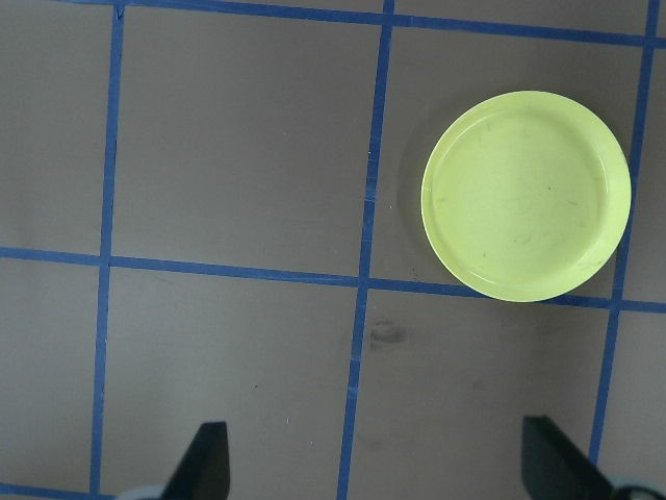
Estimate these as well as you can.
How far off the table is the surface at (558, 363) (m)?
It's 0.000 meters up.
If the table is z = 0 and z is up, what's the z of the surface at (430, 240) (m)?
It's 0.019 meters up.
